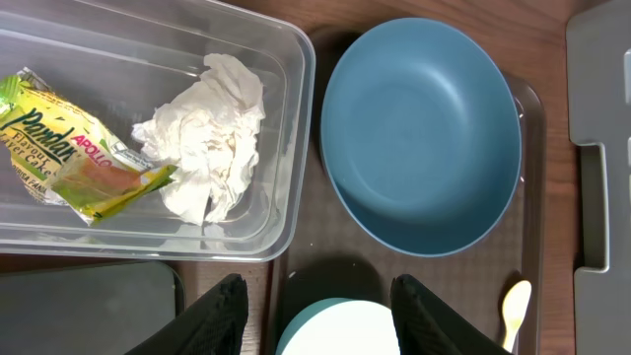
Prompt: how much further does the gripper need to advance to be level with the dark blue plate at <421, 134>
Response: 23.7 cm

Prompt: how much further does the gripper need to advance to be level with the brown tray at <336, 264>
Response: 15.3 cm

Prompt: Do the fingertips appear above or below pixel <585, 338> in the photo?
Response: Above

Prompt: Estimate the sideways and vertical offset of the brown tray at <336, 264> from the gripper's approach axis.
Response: Right 1.7 cm and down 12.4 cm

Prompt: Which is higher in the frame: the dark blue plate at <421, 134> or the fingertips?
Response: The dark blue plate at <421, 134>

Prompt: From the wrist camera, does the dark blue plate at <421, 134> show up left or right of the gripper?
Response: Right

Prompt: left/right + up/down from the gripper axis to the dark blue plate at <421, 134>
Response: Right 10.4 cm and down 3.0 cm

